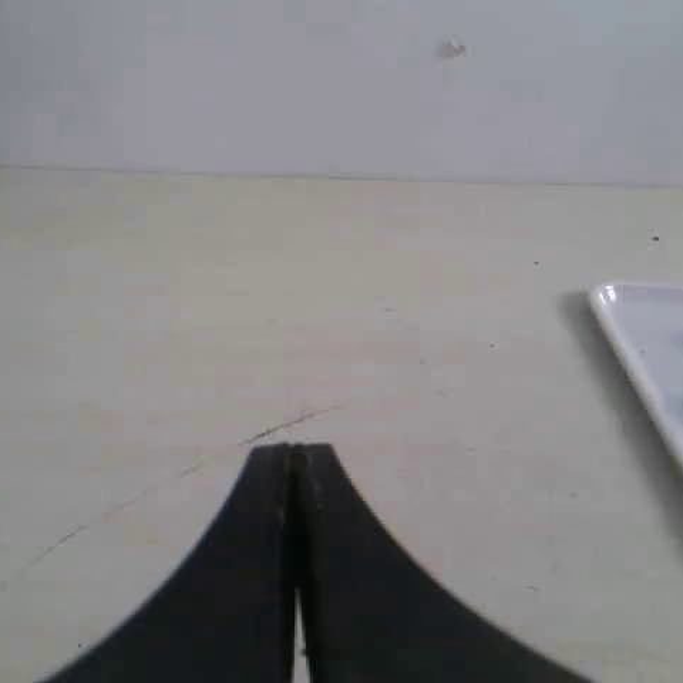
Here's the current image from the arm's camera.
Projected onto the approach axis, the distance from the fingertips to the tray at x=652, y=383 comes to 28.4 centimetres.
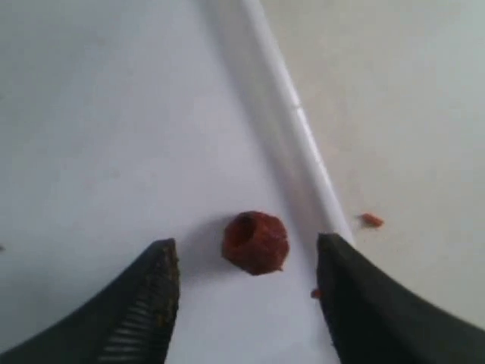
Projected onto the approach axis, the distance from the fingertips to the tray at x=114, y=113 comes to 4.6 centimetres.
